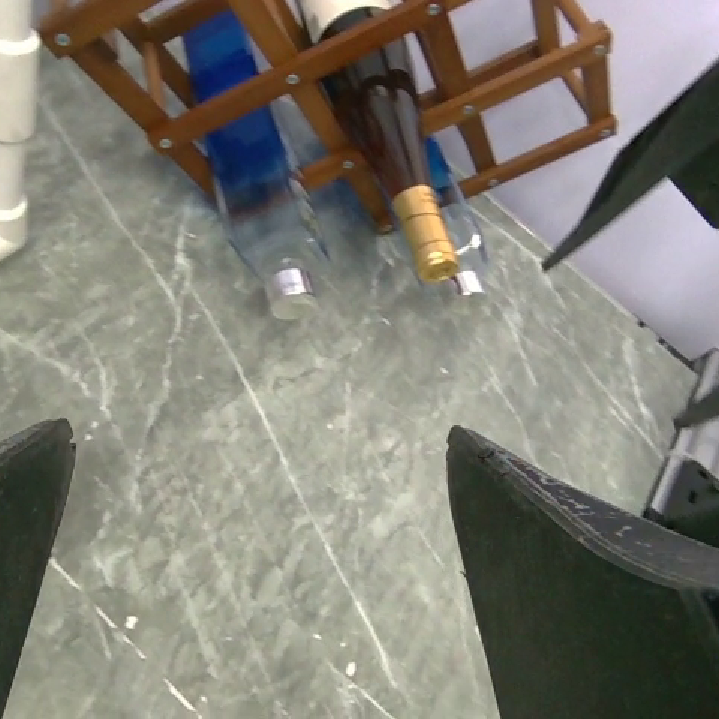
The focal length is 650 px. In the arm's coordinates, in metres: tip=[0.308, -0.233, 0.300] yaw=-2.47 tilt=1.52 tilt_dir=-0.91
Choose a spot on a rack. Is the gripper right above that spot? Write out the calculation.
Rack: at (86, 30)
Where the gripper would land: (117, 669)
Gap right in the picture ≈ -0.091 m
Gap up in the picture ≈ 0.320 m
Picture right, in the arm's axes = (cos(yaw), sin(yaw)) = (cos(-2.47), sin(-2.47)) = (-0.783, -0.622)
Picture up, in the arm's axes = (-sin(yaw), cos(yaw)) = (0.622, -0.783)
Move = gap right × picture right + gap up × picture up = -0.091 × (-0.783, -0.622) + 0.320 × (0.622, -0.783) = (0.270, -0.194) m
Target = tip + move = (0.308, -0.233) + (0.270, -0.194) = (0.578, -0.427) m
Length of the move = √(0.270² + (-0.194)²) = 0.332 m
Lined up (within 0.02 m)? 0.332 ≥ 0.02, so no
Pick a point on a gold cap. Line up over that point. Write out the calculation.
Gold cap: at (415, 205)
Where the gripper would land: (117, 669)
Gap right in the picture ≈ 0.138 m
Gap up in the picture ≈ 0.272 m
Picture right, in the arm's axes = (cos(yaw), sin(yaw)) = (cos(-2.47), sin(-2.47)) = (-0.783, -0.622)
Picture up, in the arm's axes = (-sin(yaw), cos(yaw)) = (0.622, -0.783)
Move = gap right × picture right + gap up × picture up = 0.138 × (-0.783, -0.622) + 0.272 × (0.622, -0.783) = (0.061, -0.299) m
Target = tip + move = (0.308, -0.233) + (0.061, -0.299) = (0.369, -0.532) m
Length of the move = √(0.061² + (-0.299)²) = 0.305 m
Lined up before the move (within 0.02 m)? 0.305 ≥ 0.02, so no
